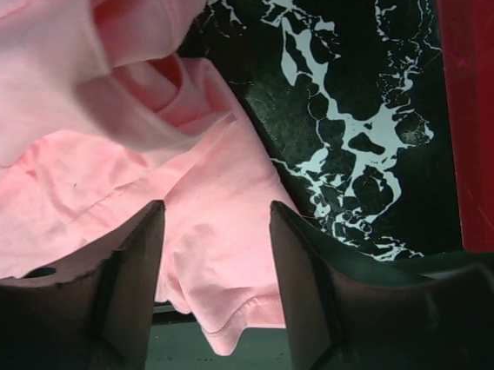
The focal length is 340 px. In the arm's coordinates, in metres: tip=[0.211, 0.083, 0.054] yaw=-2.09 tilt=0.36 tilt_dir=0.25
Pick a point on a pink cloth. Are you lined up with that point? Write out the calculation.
Pink cloth: at (81, 122)
Going straight down, the gripper lands at: (235, 156)
Gap right in the image ≈ -0.038 m
Gap up in the image ≈ 0.050 m
Image right, in the arm's axes = (cos(yaw), sin(yaw)) = (cos(-2.09), sin(-2.09)) = (-0.496, -0.868)
Image up, in the arm's axes = (-sin(yaw), cos(yaw)) = (0.868, -0.496)
Move = gap right × image right + gap up × image up = -0.038 × (-0.496, -0.868) + 0.050 × (0.868, -0.496) = (0.062, 0.008) m
Goal = tip + move = (0.211, 0.083) + (0.062, 0.008) = (0.273, 0.091) m
Length of the move = √(0.062² + 0.008²) = 0.063 m
Lined up (within 0.02 m)? 0.063 ≥ 0.02, so no
